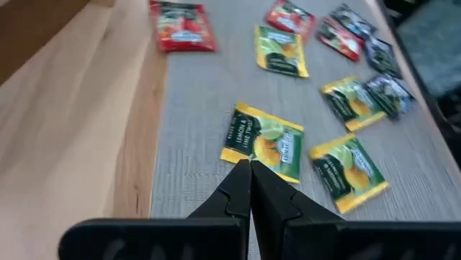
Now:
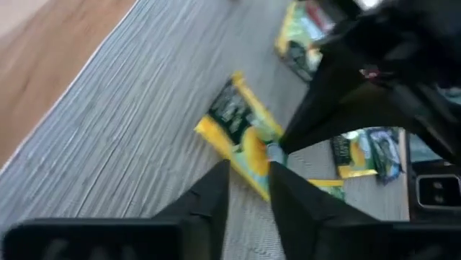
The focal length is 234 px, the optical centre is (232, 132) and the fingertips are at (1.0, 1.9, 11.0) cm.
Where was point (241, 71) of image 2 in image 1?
[240, 99]
